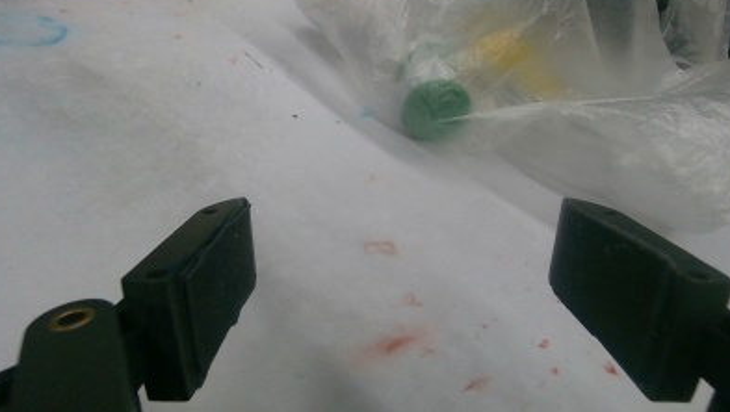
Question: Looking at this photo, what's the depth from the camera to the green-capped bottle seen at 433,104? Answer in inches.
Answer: I'd say 8.6 inches.

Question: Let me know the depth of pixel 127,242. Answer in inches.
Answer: 6.0 inches from the camera.

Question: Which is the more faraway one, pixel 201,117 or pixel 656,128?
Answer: That would be pixel 201,117.

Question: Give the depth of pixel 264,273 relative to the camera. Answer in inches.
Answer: Looks like 6.1 inches.

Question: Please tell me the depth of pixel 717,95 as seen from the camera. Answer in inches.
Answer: It's about 7.6 inches away.

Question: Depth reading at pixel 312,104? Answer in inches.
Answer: Estimated at 9.6 inches.

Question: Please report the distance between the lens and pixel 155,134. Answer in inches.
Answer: Maybe 7.8 inches.

